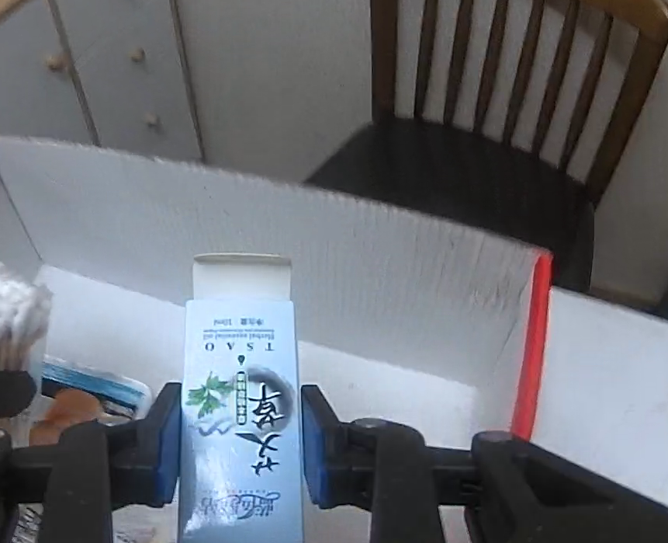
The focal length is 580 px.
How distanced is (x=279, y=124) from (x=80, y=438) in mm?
1078

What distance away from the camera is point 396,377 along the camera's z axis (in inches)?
11.61

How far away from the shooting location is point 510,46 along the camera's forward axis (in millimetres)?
838

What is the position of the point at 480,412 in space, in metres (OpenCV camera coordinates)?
(0.074, 0.069, 0.276)

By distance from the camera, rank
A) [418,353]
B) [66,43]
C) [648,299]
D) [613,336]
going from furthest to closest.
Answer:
1. [648,299]
2. [66,43]
3. [613,336]
4. [418,353]

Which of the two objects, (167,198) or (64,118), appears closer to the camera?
(167,198)

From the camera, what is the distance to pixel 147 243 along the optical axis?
282mm

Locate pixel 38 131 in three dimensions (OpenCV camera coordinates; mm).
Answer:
(-382, -185, 668)

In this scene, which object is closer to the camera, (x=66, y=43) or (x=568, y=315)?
(x=568, y=315)

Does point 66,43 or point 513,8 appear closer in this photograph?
point 66,43

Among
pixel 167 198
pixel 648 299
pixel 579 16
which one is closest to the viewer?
pixel 167 198

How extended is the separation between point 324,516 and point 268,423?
5.70 inches

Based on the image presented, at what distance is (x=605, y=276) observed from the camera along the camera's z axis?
1.152m

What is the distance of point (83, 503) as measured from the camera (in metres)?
0.066

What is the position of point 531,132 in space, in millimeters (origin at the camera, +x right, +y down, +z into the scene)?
(339, -229, 918)

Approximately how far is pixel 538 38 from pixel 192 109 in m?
0.682

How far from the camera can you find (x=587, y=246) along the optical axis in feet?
2.620

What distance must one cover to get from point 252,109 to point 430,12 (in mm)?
423

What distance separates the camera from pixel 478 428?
0.266 metres

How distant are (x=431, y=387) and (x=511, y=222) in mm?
599

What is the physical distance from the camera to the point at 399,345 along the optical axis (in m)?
0.283

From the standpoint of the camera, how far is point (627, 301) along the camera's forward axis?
45.37 inches

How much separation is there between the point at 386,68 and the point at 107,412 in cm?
79.6
